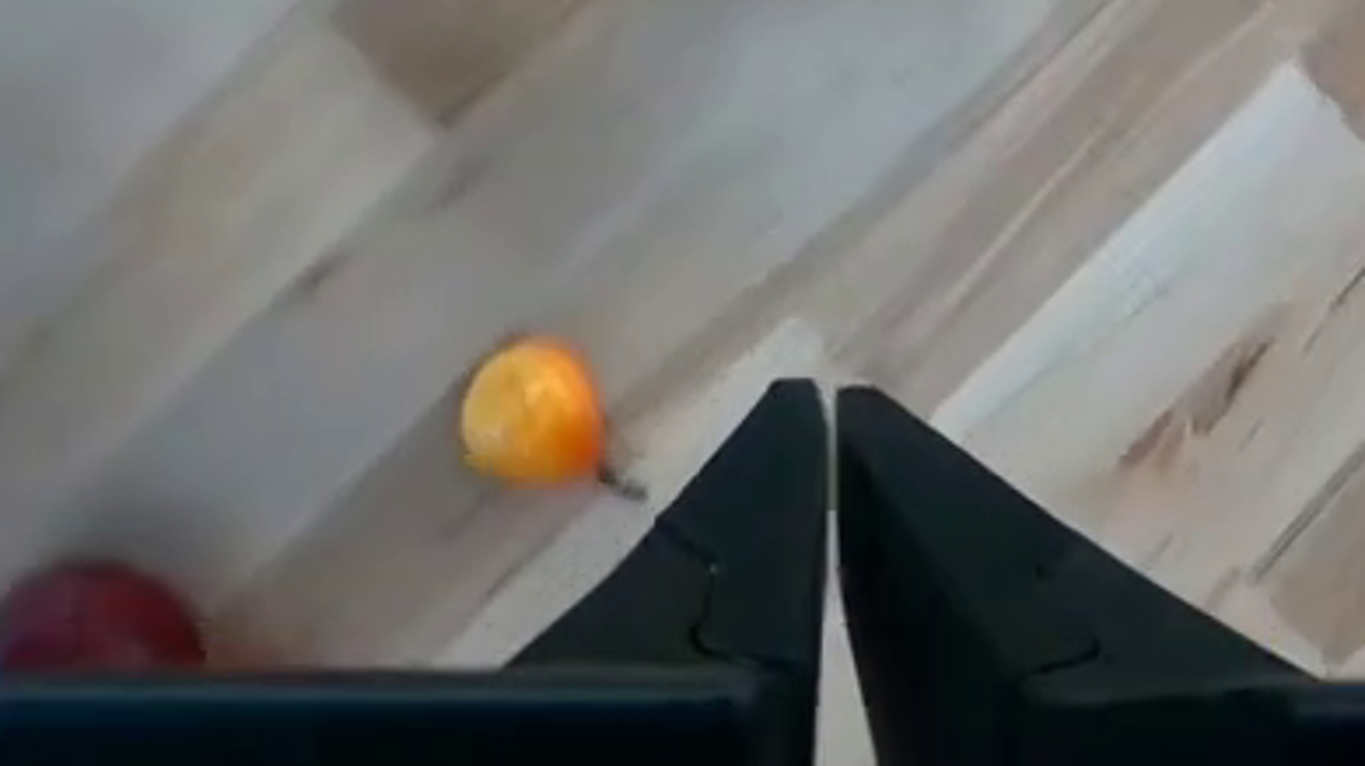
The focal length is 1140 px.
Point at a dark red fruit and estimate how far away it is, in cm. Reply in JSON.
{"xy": [92, 617], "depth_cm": 22.7}
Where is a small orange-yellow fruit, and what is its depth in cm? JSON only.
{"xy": [537, 435], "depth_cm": 25.0}
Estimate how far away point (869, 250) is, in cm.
28.3
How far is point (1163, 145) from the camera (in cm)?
29.3
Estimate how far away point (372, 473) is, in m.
0.266
